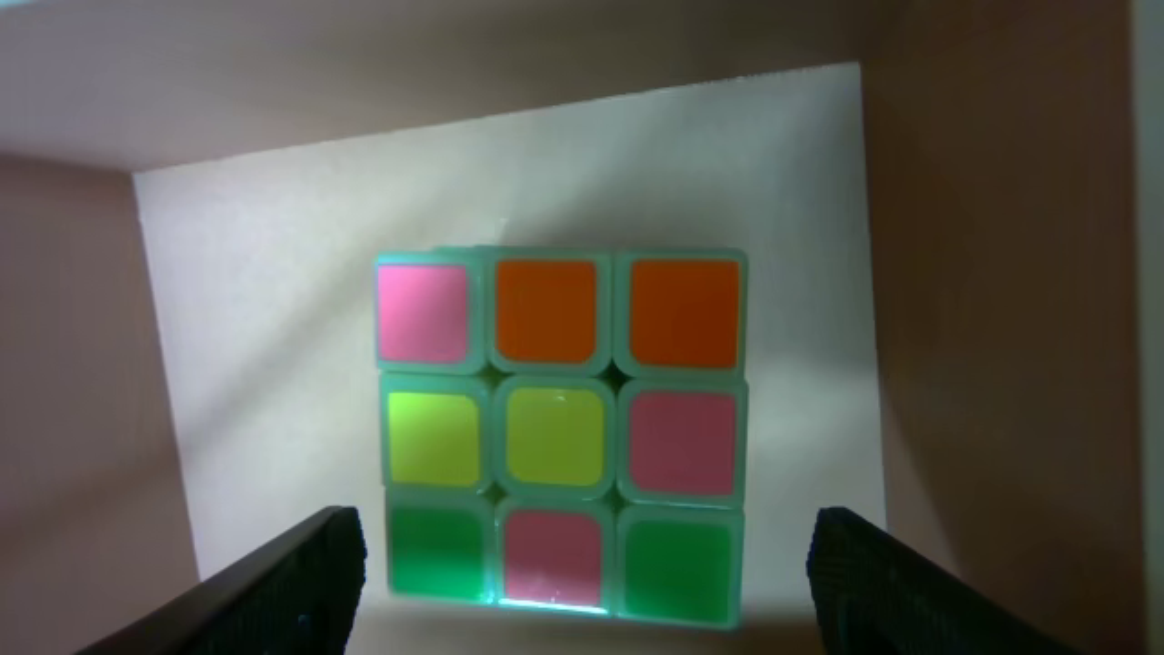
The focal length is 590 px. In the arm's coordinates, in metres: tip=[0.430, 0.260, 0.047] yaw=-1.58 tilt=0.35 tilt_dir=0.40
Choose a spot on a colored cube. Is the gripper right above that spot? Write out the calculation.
Colored cube: pixel (681, 417)
Going straight down, the gripper lands at: (575, 541)
Offset right in the picture ≈ 0.016 m
Offset up in the picture ≈ 0.022 m
Picture right, in the arm's axes = (cos(yaw), sin(yaw)) = (cos(-1.58), sin(-1.58)) = (-0.009, -1.000)
Picture up, in the arm's axes = (-sin(yaw), cos(yaw)) = (1.000, -0.009)
Move = offset right × picture right + offset up × picture up = 0.016 × (-0.009, -1.000) + 0.022 × (1.000, -0.009) = (0.022, -0.016) m
Goal = tip + move = (0.430, 0.260) + (0.022, -0.016) = (0.452, 0.244) m
Length of the move = √(0.022² + (-0.016)²) = 0.027 m
Lined up (within 0.02 m)? 0.027 ≥ 0.02, so no
